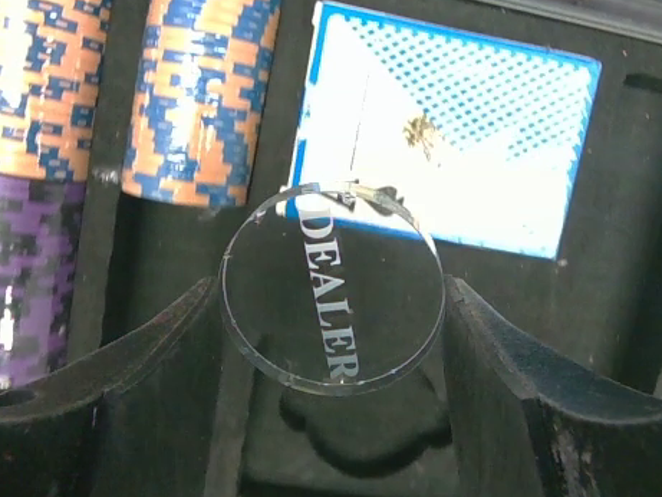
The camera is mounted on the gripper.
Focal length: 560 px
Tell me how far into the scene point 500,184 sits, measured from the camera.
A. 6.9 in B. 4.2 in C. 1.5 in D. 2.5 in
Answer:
A
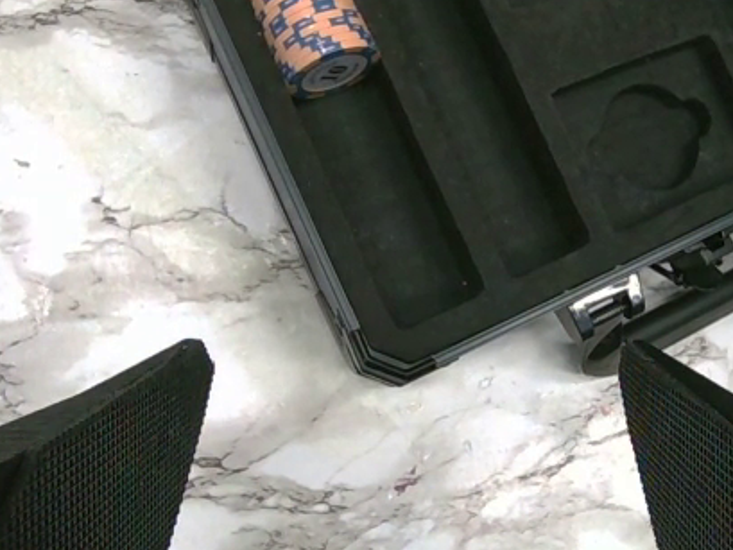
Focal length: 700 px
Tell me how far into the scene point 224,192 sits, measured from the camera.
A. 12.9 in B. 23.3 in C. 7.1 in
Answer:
A
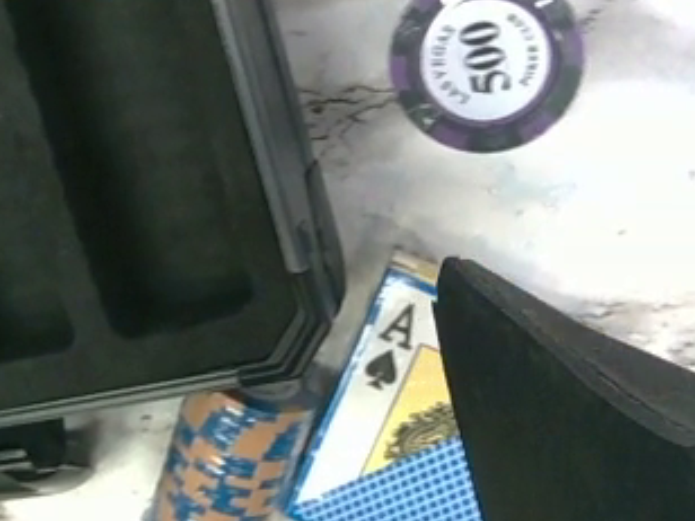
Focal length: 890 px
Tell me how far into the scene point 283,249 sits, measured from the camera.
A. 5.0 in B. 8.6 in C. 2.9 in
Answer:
B
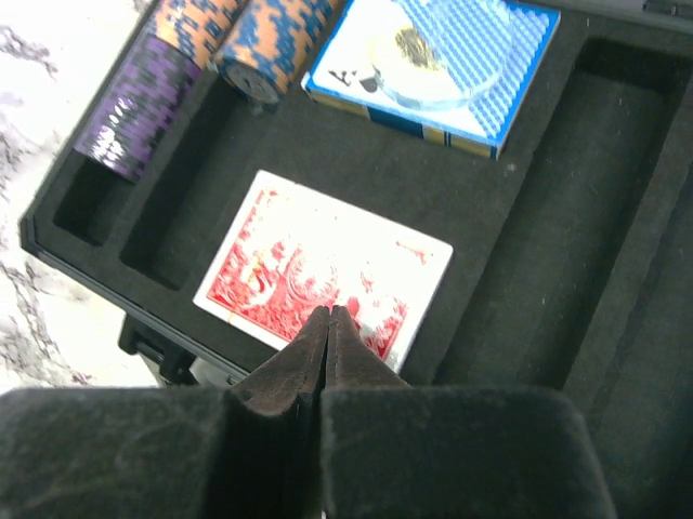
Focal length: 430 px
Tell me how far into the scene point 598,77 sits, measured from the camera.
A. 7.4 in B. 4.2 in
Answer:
A
